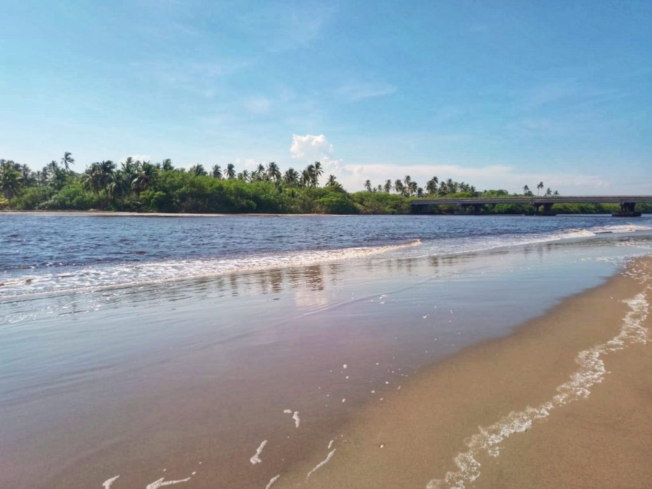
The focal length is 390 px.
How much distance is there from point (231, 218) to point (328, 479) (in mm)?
77449

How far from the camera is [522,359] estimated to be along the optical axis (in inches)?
174

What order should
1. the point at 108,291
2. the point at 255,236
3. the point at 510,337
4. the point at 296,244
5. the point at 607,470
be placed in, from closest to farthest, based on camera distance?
the point at 607,470
the point at 510,337
the point at 108,291
the point at 296,244
the point at 255,236

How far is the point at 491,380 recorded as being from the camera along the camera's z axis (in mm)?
3883

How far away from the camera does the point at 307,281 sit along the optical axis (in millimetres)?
10414

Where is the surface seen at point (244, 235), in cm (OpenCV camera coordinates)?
(-633, -67, 3038)

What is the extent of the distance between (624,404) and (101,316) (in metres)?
7.47

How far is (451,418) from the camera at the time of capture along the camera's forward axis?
125 inches

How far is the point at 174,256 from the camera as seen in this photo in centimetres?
1709

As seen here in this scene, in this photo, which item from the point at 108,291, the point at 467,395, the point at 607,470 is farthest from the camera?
the point at 108,291

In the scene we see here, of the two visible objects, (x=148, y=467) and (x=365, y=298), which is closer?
(x=148, y=467)

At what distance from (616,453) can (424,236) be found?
3040 centimetres

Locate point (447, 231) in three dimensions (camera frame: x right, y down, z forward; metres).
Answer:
(12.49, -1.34, 40.41)

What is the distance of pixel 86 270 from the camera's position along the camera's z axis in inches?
517

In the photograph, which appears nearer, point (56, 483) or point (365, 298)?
point (56, 483)

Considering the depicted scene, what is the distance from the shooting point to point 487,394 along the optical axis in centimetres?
358

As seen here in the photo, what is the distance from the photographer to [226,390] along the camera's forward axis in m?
3.80

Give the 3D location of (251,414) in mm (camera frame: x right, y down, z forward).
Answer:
(-627, 1439, 3316)

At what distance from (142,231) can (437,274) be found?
94.7 feet

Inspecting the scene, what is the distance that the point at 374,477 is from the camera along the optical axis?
251 centimetres

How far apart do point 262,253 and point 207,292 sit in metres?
9.58

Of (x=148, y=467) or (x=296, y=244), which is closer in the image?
(x=148, y=467)

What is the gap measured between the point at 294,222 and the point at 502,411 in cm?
5814
